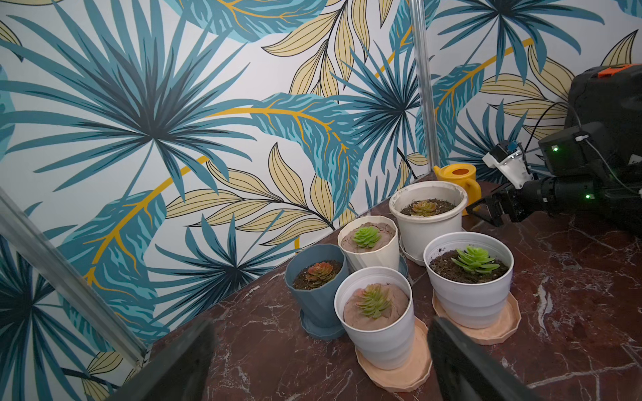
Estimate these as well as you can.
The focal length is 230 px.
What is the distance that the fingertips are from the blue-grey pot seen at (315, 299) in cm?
approximately 36 cm
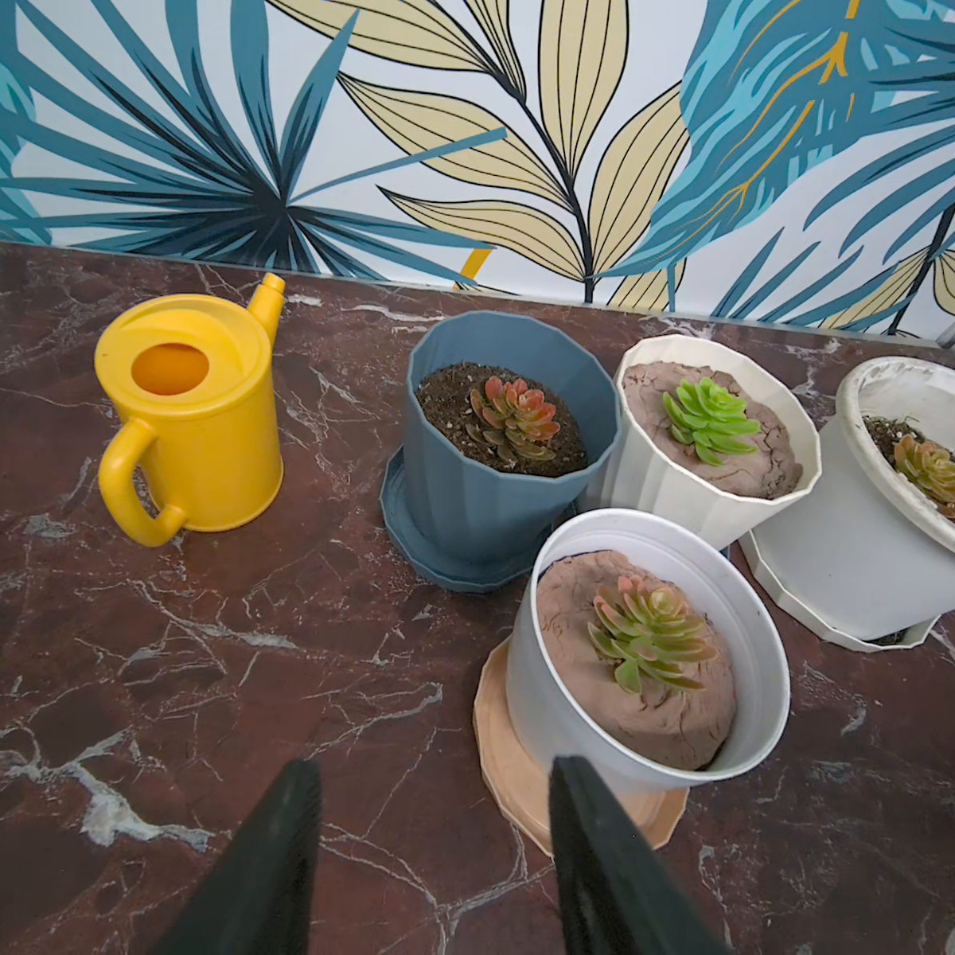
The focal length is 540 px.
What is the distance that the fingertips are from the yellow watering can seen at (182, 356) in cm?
approximately 30 cm
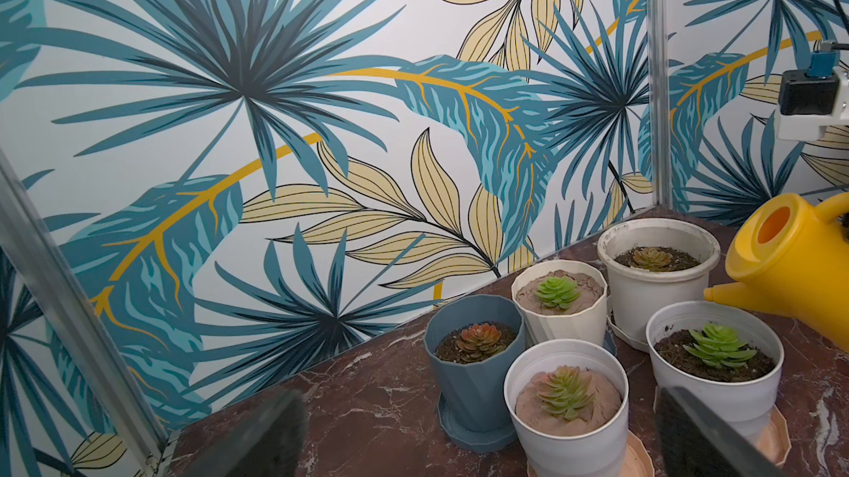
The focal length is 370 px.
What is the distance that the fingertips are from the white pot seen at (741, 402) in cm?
approximately 39 cm
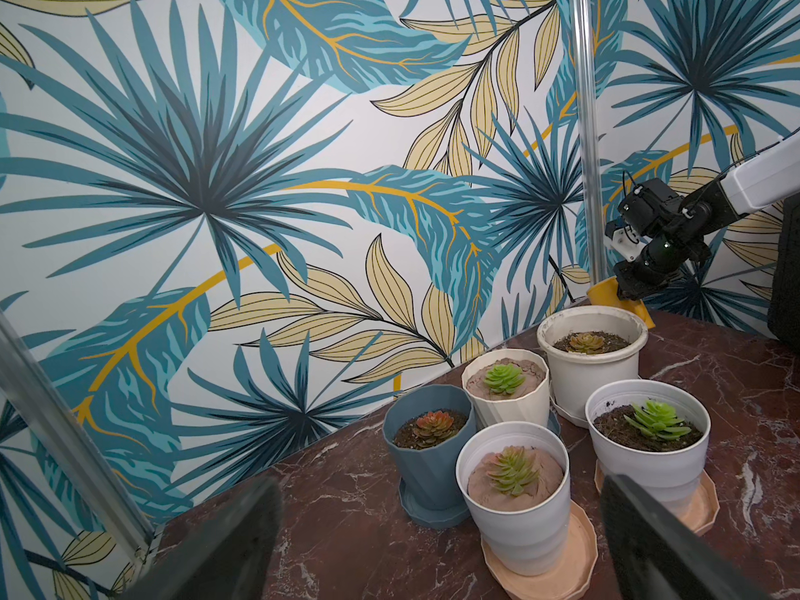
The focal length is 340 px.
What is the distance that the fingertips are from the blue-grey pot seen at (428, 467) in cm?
approximately 38 cm
